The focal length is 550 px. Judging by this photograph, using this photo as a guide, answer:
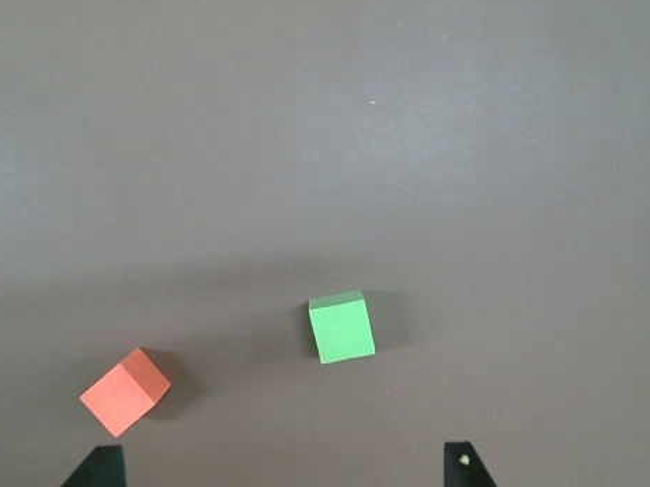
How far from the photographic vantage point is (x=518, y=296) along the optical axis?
2.024ft

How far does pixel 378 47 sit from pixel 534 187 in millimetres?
231

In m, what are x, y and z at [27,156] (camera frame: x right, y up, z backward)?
(-0.335, 0.098, -0.608)

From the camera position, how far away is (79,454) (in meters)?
0.64

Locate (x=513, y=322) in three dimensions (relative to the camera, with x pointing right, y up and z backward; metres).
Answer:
(0.215, -0.090, -0.620)

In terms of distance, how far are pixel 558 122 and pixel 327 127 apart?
252 mm

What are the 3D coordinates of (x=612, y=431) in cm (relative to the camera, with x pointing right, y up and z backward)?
(33.9, -22.2, -63.2)

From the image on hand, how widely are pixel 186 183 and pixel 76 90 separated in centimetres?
15.7

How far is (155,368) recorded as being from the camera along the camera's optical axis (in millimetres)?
626

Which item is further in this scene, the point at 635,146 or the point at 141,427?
the point at 141,427

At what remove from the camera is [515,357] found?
0.62m

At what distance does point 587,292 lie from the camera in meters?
0.61

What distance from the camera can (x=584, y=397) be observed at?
628 mm

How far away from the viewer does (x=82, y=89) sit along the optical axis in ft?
1.97

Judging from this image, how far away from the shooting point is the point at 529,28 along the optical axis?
1.924 feet

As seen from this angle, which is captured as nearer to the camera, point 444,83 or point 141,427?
point 444,83

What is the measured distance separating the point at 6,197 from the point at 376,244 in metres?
0.42

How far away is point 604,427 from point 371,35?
0.52m

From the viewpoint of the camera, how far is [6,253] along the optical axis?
620mm

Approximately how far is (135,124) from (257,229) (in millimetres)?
179
